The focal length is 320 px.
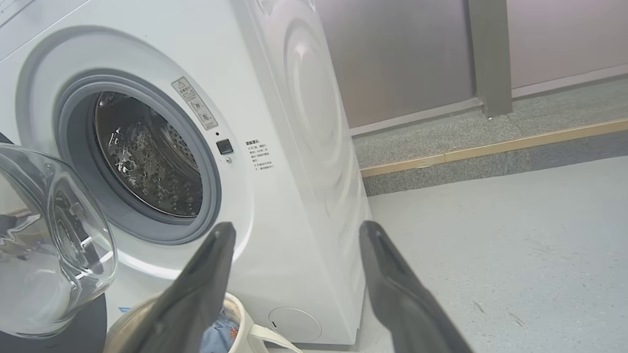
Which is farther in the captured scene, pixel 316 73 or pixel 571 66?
pixel 571 66

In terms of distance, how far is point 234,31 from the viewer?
1.267ft

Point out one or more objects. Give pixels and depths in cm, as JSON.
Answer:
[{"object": "white washing machine", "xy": [286, 113], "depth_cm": 47.8}, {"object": "light blue clothes", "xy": [212, 346], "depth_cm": 50.8}, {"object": "wooden strip", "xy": [532, 140], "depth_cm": 97.8}]

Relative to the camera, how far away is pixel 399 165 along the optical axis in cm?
111.6

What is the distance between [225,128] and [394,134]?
988mm

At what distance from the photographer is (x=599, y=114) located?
0.963 meters

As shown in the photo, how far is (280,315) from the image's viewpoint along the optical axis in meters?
0.620

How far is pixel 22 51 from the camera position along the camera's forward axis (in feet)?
1.544

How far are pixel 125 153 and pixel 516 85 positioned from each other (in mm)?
1318

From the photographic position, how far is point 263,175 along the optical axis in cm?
47.4

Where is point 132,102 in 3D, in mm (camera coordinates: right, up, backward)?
(-354, 144, -598)

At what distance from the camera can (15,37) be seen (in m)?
0.462

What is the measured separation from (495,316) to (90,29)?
845 millimetres

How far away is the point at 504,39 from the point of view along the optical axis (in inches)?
42.34

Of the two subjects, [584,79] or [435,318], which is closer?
[435,318]

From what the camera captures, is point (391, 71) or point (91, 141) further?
point (391, 71)

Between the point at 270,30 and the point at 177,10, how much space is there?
131 millimetres

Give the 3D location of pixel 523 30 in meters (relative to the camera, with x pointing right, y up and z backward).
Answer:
(0.730, 0.510, -1.134)
